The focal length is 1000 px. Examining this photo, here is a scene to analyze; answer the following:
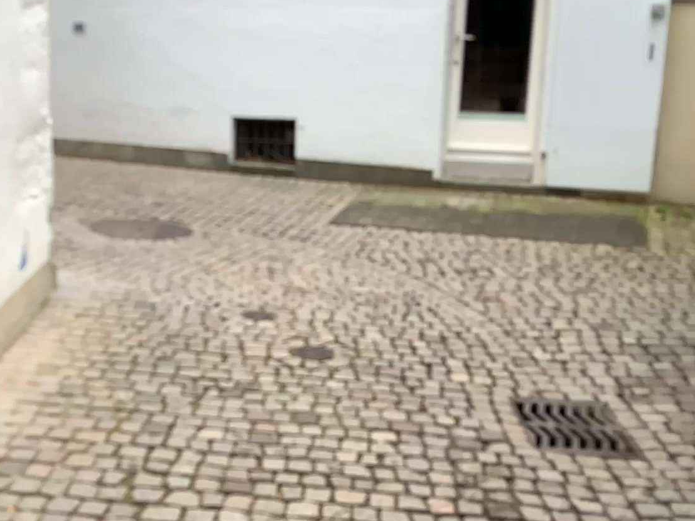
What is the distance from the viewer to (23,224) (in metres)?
4.67

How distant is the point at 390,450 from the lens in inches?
140

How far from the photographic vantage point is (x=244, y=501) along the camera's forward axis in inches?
121

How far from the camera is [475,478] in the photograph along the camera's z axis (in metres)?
3.38

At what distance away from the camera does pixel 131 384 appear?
395 cm

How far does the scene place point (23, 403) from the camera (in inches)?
144

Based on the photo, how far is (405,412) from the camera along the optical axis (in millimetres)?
3911

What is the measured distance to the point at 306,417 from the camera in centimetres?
378

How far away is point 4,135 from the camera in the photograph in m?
4.30
